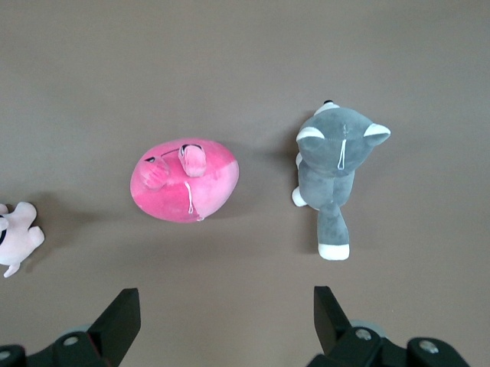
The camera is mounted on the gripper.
(1) Find: distance between gripper tips and the pink toy @ (184,179). Tell me briefly.
Solution: About 0.298 m straight-line.
